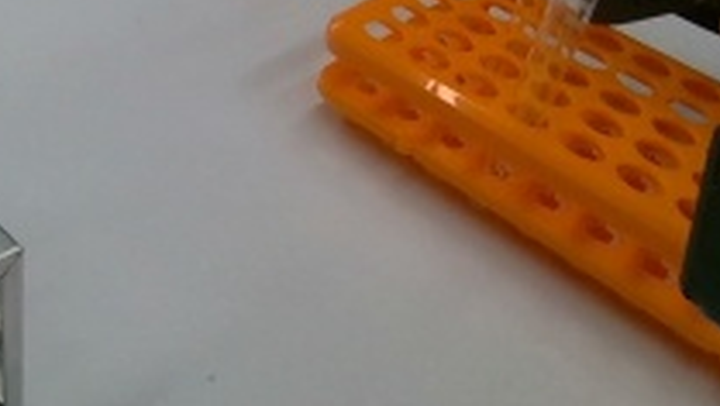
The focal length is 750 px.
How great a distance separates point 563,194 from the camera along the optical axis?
28.8cm

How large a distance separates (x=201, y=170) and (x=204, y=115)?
3.5 cm

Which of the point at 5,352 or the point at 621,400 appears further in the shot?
the point at 621,400

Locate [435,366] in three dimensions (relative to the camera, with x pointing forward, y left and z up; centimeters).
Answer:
(26.2, -2.4, -5.4)

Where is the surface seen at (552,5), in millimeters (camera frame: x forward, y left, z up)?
(275, -67, 71)

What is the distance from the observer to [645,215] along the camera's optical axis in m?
0.275

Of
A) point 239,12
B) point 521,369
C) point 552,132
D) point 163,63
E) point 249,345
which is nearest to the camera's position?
point 249,345

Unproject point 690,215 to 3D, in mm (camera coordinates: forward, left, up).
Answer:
(287, -115, -3)

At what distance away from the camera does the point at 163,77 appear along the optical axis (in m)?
0.330

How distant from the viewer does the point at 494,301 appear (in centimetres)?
29.2

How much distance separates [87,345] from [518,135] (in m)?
0.169

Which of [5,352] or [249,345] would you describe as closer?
[5,352]

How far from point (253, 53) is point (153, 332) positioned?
172mm

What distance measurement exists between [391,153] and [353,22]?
6.1 centimetres

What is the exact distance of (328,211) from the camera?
30.0 cm

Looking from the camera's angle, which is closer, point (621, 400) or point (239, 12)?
point (621, 400)

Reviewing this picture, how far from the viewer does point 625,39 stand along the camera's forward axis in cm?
36.5

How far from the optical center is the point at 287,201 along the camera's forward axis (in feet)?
0.975

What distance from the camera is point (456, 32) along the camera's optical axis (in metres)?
0.332

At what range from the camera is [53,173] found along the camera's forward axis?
0.884ft

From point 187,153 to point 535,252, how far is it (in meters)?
0.146

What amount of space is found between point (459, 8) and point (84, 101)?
0.572ft

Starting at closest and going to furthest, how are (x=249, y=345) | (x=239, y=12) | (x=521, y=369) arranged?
(x=249, y=345)
(x=521, y=369)
(x=239, y=12)
